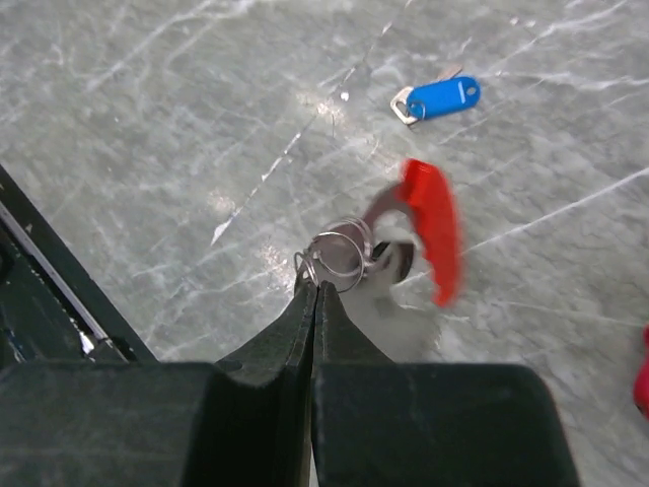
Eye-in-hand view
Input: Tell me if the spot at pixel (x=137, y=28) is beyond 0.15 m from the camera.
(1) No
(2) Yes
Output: 2
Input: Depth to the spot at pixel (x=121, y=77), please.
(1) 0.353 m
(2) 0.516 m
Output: 1
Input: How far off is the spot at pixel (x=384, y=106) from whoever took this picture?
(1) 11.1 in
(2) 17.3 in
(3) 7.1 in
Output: 1
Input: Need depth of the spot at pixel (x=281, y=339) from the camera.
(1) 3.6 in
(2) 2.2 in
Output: 1
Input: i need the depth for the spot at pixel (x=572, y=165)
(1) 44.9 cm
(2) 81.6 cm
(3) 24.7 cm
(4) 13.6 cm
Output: 3
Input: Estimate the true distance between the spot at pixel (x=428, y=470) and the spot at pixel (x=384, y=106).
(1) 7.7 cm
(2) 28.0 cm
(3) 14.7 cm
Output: 2
